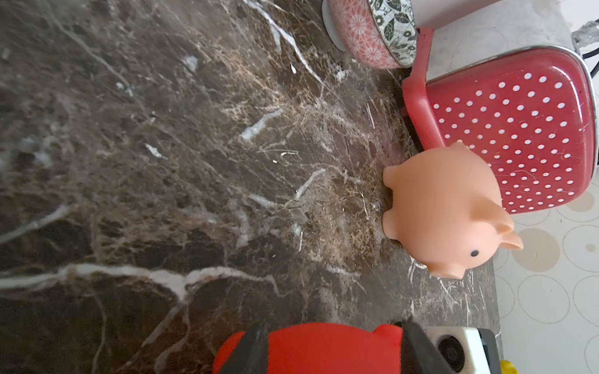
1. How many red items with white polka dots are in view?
There is one red item with white polka dots.
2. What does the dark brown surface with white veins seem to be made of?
Marble or similar stone
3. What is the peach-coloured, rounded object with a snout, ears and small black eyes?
It looks like a piggy bank shaped like a pig.
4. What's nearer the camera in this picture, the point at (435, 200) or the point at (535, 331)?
The point at (435, 200).
